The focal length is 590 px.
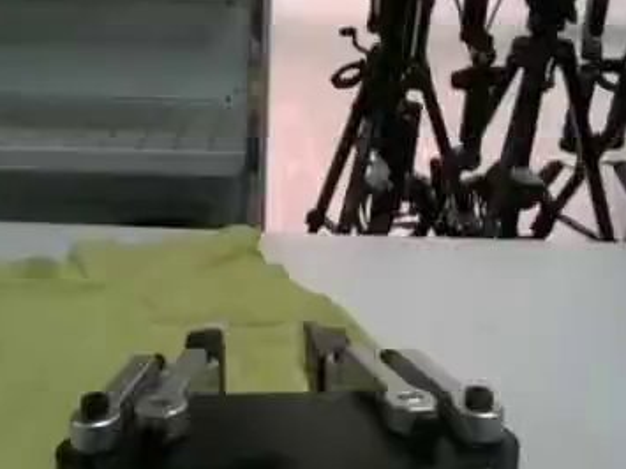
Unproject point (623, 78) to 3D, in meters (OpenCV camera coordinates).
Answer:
(0.605, -0.307, 1.198)

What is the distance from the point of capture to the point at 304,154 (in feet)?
4.341

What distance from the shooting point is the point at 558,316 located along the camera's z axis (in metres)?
0.398

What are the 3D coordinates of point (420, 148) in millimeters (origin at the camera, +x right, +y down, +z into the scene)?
(211, -171, 1191)

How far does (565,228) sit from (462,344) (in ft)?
3.580

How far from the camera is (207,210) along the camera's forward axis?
129.5 cm

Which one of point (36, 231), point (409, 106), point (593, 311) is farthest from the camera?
point (409, 106)

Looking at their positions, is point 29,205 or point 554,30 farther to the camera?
point 29,205

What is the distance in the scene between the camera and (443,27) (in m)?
1.326

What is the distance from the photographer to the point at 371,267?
446mm

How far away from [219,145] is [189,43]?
35.6 centimetres

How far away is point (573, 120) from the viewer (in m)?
1.134

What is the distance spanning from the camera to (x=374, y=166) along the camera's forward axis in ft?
3.283

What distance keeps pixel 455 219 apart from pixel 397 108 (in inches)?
12.08

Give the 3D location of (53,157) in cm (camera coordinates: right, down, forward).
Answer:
(-41.8, -12.3, 90.0)

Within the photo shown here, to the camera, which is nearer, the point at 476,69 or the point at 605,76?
the point at 476,69

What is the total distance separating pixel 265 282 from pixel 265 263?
29 mm

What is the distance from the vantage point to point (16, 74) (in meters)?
1.182

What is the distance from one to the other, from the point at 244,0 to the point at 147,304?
37.19 inches

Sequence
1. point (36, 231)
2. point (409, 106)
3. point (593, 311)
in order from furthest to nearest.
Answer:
point (409, 106)
point (36, 231)
point (593, 311)

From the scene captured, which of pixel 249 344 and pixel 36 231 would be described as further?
pixel 36 231

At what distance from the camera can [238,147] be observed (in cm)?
94.8

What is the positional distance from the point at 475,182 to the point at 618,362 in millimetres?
780
